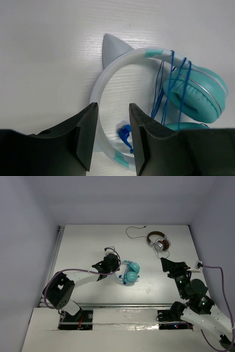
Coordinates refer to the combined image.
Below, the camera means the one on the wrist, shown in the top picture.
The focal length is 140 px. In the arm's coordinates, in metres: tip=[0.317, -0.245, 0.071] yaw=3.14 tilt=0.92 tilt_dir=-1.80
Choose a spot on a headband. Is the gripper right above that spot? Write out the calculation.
Headband: at (110, 68)
Where the gripper would land: (102, 101)
Error right in the picture ~ 0.008 m
Error up in the picture ~ 0.046 m
Picture right, in the arm's axes = (cos(yaw), sin(yaw)) = (cos(3.14), sin(3.14)) = (-1.000, 0.002)
Picture up, in the arm's axes = (-sin(yaw), cos(yaw)) = (-0.002, -1.000)
Move = error right * picture right + error up * picture up = 0.008 * (-1.000, 0.002) + 0.046 * (-0.002, -1.000) = (-0.008, -0.046) m
Goal = tip + move = (0.317, -0.245) + (-0.008, -0.046) = (0.309, -0.291) m
Distance to move = sqrt((-0.008)**2 + (-0.046)**2) = 0.047 m
Lined up (within 0.02 m)? 0.047 >= 0.02, so no
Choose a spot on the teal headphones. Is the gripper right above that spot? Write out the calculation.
Teal headphones: at (194, 97)
Where the gripper would land: (102, 101)
Error right in the picture ~ 0.108 m
Error up in the picture ~ 0.006 m
Picture right, in the arm's axes = (cos(yaw), sin(yaw)) = (cos(3.14), sin(3.14)) = (-1.000, 0.002)
Picture up, in the arm's axes = (-sin(yaw), cos(yaw)) = (-0.002, -1.000)
Move = error right * picture right + error up * picture up = 0.108 * (-1.000, 0.002) + 0.006 * (-0.002, -1.000) = (-0.108, -0.006) m
Goal = tip + move = (0.317, -0.245) + (-0.108, -0.006) = (0.209, -0.251) m
Distance to move = sqrt((-0.108)**2 + (-0.006)**2) = 0.108 m
Lined up (within 0.02 m)? 0.108 >= 0.02, so no
